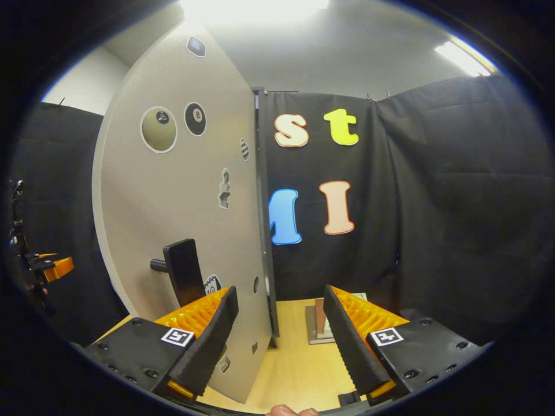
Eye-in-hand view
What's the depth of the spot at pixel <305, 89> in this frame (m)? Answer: Looks like 1.001 m.
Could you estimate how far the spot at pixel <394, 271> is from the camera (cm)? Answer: Roughly 78.0 cm.
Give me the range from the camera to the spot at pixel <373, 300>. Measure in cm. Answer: About 84.9 cm.
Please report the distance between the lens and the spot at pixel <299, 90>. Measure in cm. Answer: The spot at pixel <299, 90> sits about 100.6 cm away.
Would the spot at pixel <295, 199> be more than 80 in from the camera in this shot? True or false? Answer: False
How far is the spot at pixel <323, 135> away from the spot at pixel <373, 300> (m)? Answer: That's roughly 1.116 m.
